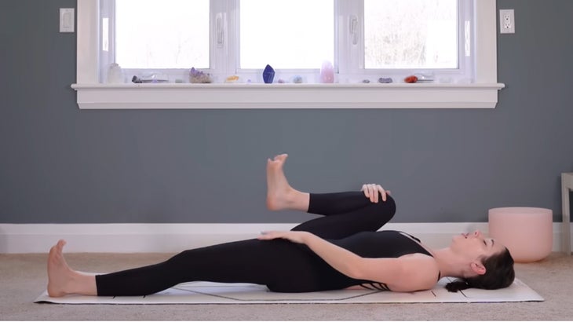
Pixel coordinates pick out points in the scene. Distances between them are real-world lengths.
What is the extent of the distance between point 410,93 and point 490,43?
48cm

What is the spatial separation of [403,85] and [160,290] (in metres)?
1.73

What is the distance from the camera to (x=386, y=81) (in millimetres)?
3557

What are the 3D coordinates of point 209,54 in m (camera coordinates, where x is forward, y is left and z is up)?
(3.63, 0.41, 0.56)

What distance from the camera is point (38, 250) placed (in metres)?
3.53

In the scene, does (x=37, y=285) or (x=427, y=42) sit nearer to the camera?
(x=37, y=285)

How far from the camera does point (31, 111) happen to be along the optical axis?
3.54 m

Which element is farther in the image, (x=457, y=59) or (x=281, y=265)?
(x=457, y=59)

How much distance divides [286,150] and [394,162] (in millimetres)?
557

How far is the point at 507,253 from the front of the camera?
7.78 feet

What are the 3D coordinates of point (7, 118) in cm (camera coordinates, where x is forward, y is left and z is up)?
(354, 143, 21)

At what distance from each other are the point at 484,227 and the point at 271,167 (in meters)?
1.48

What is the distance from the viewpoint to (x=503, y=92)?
11.6 feet

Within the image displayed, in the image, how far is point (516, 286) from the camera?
2.55 m

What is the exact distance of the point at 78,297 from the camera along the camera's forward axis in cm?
236

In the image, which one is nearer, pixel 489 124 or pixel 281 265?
pixel 281 265

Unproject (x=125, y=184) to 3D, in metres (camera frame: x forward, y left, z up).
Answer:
(3.55, 0.82, -0.12)

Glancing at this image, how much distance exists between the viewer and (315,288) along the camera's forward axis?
7.96 ft

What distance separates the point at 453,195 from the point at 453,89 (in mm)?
544

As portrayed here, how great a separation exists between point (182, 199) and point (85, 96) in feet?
2.34

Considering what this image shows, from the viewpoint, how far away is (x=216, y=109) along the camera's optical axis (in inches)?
139
